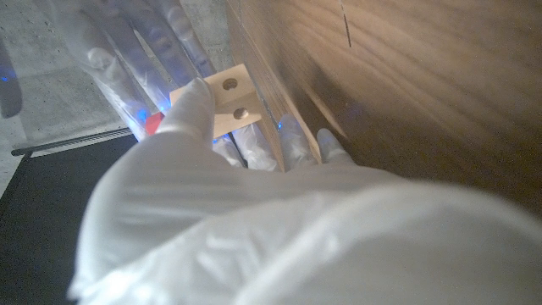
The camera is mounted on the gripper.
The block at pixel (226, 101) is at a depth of 12.2 centimetres.
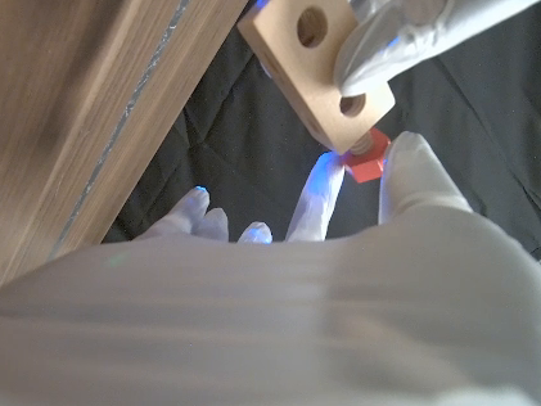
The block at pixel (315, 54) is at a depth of 10.2 centimetres.
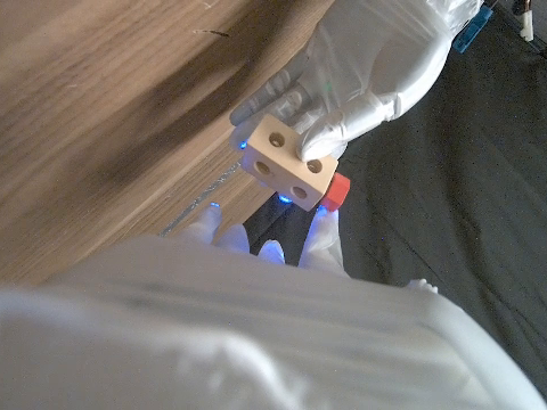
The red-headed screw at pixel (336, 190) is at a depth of 15.8 centimetres.
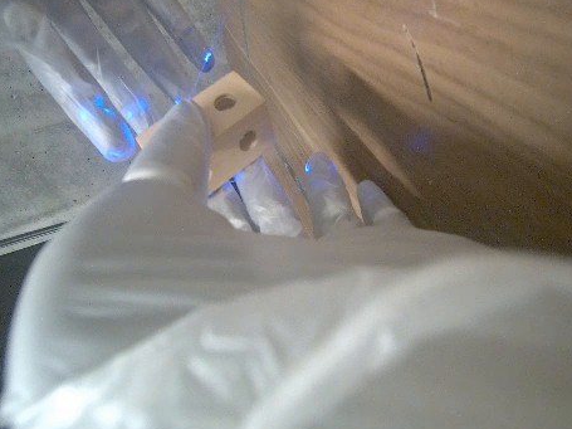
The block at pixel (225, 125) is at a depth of 12.6 centimetres.
